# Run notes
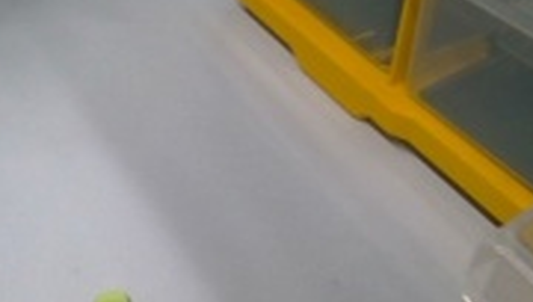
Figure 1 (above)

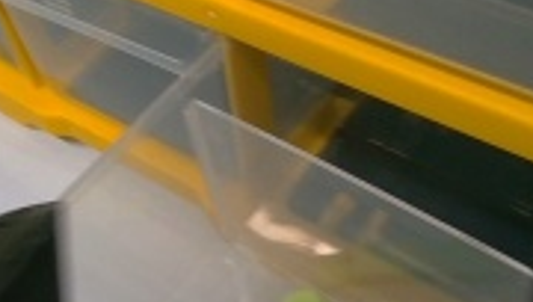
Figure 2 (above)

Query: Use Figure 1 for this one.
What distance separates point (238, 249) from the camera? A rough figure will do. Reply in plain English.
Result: Roughly 10 inches from the viewpoint.
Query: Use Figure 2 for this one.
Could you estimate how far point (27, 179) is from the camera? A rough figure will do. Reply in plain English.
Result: It's about 11 inches away.
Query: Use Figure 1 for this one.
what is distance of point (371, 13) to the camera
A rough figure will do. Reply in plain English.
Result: Approximately 12 inches.
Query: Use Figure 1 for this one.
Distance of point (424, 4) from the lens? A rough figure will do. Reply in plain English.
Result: Roughly 11 inches.
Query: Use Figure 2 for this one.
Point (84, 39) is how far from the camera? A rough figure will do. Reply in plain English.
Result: Point (84, 39) sits about 9 inches away.
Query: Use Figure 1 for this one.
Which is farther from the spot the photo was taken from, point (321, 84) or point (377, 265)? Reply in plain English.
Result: Point (321, 84).
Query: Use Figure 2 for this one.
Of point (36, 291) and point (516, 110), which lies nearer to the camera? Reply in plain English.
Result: It's point (36, 291).
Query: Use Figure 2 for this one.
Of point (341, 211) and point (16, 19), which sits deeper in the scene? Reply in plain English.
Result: Point (16, 19) is further.
